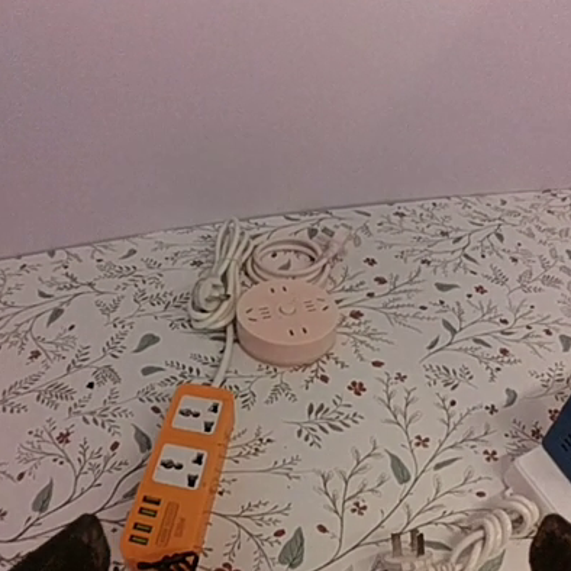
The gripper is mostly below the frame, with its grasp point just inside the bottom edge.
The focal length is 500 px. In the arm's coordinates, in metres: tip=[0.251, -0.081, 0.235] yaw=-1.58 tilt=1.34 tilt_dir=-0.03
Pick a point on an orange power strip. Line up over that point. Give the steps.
Orange power strip: at (170, 515)
Spot straight below the gripper: below the image
Error right in the image ~ -0.077 m
Error up in the image ~ 0.104 m
Image right, in the arm's axes = (cos(yaw), sin(yaw)) = (cos(-1.58), sin(-1.58)) = (-0.009, -1.000)
Image up, in the arm's axes = (-sin(yaw), cos(yaw)) = (1.000, -0.009)
Move = error right * image right + error up * image up = -0.077 * (-0.009, -1.000) + 0.104 * (1.000, -0.009) = (0.105, 0.076) m
New position = tip + move = (0.251, -0.081) + (0.105, 0.076) = (0.356, -0.005) m
Distance to move = sqrt(0.105**2 + 0.076**2) = 0.130 m
Lined up to begin with (within 0.02 m)? 0.130 >= 0.02, so no
